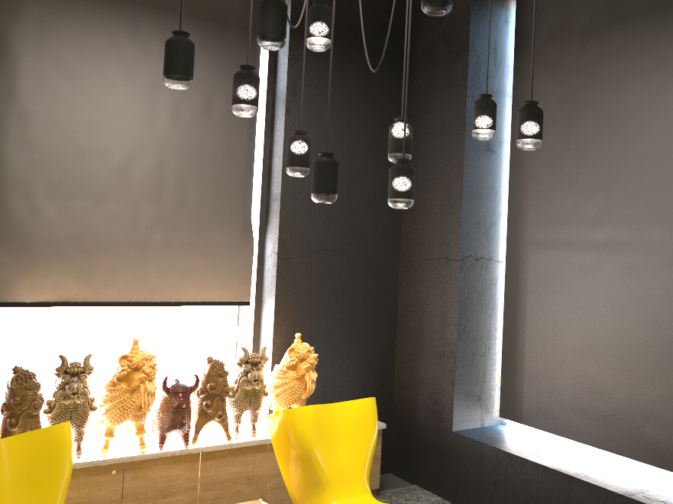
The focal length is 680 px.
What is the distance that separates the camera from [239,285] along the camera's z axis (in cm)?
489

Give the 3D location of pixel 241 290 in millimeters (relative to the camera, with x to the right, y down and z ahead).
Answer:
(-689, 276, 4893)

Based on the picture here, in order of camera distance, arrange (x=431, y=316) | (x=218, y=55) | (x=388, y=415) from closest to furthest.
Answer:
(x=218, y=55), (x=431, y=316), (x=388, y=415)

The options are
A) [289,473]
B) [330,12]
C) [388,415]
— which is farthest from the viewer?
[388,415]

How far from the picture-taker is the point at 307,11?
3.13 m

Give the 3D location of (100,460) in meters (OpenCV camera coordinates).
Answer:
(-1.29, 1.14, 3.76)

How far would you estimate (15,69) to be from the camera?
4.00m

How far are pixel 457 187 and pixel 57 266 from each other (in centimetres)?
275

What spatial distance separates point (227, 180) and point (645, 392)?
3.04m

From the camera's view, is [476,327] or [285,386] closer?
[285,386]

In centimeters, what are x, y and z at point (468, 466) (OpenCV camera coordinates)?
(90, 147, 470)

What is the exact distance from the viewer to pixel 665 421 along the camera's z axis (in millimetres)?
3977

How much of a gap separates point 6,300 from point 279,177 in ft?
6.32

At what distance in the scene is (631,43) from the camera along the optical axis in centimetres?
421

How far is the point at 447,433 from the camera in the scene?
4.89 m

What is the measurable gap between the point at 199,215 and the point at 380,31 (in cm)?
203

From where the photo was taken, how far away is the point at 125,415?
12.5ft

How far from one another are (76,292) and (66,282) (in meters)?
0.09

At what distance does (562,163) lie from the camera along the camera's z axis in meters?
4.63

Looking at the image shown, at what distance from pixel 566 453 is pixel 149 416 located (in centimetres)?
276

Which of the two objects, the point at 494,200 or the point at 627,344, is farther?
the point at 494,200

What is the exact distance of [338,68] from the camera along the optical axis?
502 cm
